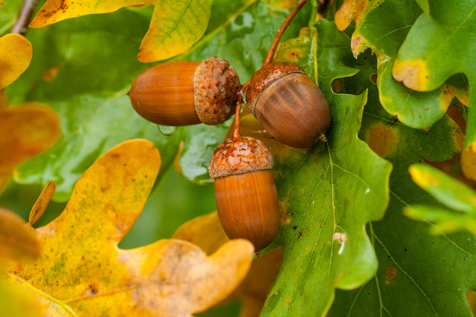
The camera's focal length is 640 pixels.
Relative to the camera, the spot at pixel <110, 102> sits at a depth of eight inches.
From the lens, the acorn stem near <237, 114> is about six inches away.
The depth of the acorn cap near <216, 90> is seven inches.
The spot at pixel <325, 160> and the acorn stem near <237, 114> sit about one inch from each other.
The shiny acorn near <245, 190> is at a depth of six inches.
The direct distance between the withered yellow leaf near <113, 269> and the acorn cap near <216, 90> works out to two inches.
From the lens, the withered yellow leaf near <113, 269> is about six inches away.
